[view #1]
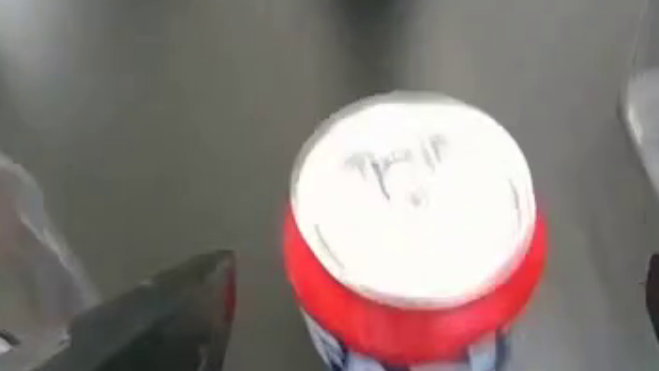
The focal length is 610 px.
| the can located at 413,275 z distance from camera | 12.1 cm |
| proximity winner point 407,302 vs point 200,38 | point 407,302 |
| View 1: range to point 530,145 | 29.6 cm |
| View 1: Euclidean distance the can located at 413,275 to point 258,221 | 17.3 cm |
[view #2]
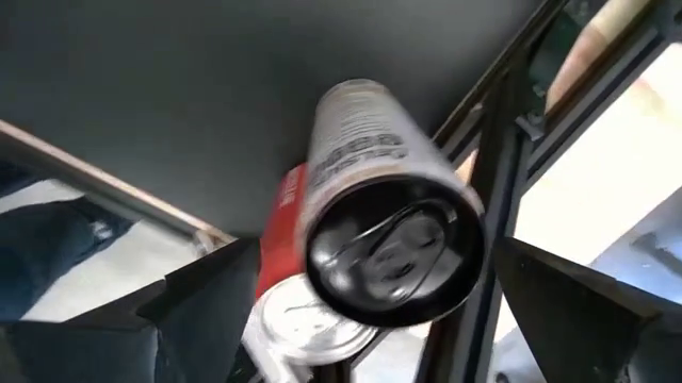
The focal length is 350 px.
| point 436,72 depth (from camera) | 22.8 cm |
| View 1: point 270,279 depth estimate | 26.9 cm |
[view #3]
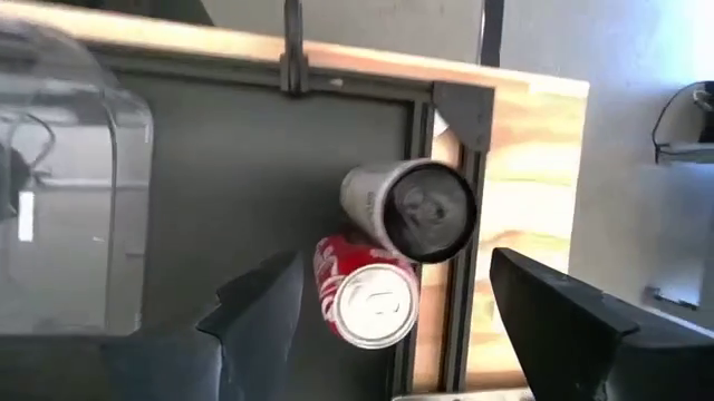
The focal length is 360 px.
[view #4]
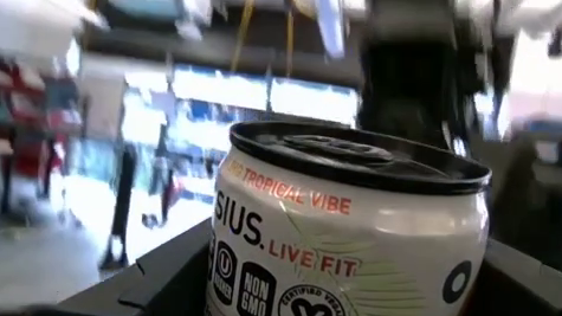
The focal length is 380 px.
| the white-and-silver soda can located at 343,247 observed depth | 6.2 cm |
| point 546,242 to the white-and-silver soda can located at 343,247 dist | 19.0 cm |
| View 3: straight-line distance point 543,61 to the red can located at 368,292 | 139.6 cm |
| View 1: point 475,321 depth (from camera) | 12.4 cm |
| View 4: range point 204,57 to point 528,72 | 328.8 cm |
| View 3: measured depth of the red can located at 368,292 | 22.0 cm |
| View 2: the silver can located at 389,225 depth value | 11.1 cm |
